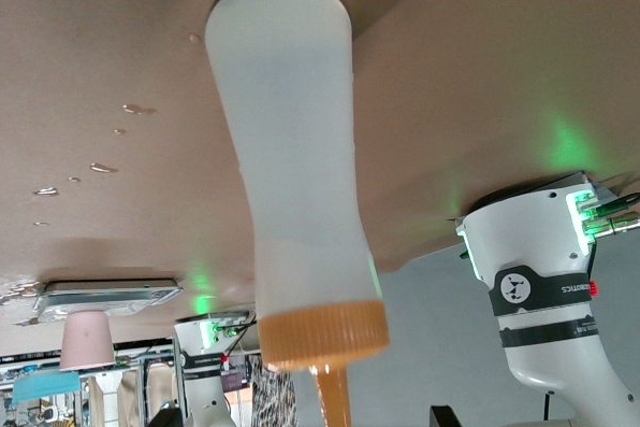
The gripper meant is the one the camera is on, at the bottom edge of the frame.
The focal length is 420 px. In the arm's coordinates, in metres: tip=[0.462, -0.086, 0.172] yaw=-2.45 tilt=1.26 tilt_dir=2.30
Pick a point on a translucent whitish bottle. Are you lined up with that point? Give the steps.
Translucent whitish bottle: at (279, 53)
Where the gripper would land if lowered straight down: (261, 27)
Gap right in the image ≈ 0.009 m
Gap up in the image ≈ 0.025 m, ignoring height (the point only appears below the landing spot because of the viewpoint)
Image right, in the arm's axes = (cos(yaw), sin(yaw)) = (cos(-2.45), sin(-2.45)) = (-0.770, -0.638)
Image up, in the arm's axes = (-sin(yaw), cos(yaw)) = (0.638, -0.770)
Move = gap right · image right + gap up · image up = 0.009 · (-0.770, -0.638) + 0.025 · (0.638, -0.770) = (0.009, -0.025) m
New position = tip + move = (0.462, -0.086) + (0.009, -0.025) = (0.471, -0.111) m
Length of the move = √(0.009² + (-0.025)²) = 0.027 m
Lined up (within 0.02 m)? 0.027 ≥ 0.02, so no
